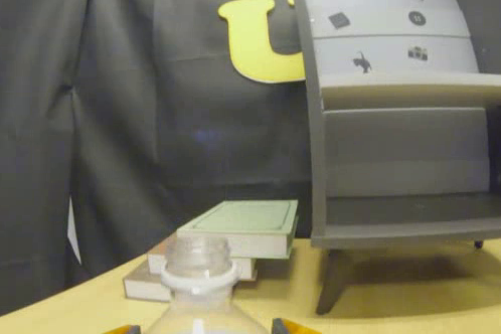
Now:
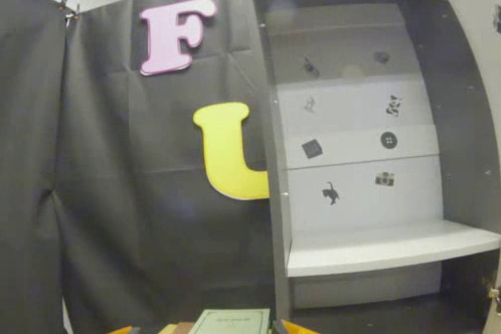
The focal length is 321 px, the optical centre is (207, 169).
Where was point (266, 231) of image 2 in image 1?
[299, 114]
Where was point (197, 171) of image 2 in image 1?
[222, 57]
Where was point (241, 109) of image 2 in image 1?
[267, 2]
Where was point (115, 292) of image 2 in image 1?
[126, 189]
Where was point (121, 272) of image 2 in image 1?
[137, 173]
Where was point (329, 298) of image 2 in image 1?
[367, 186]
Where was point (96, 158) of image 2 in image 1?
[118, 56]
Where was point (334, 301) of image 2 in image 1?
[373, 191]
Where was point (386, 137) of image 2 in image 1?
[414, 15]
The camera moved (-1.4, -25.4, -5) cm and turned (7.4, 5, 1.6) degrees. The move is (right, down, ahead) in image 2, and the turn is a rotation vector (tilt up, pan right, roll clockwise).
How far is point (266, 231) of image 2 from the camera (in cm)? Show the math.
Same point in image 1: (299, 114)
Lens distortion: too large to triangulate
Depth ≈ 93.8 cm
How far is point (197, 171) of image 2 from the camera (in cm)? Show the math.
Same point in image 1: (222, 57)
Lens distortion: too large to triangulate
Depth ≈ 100.1 cm
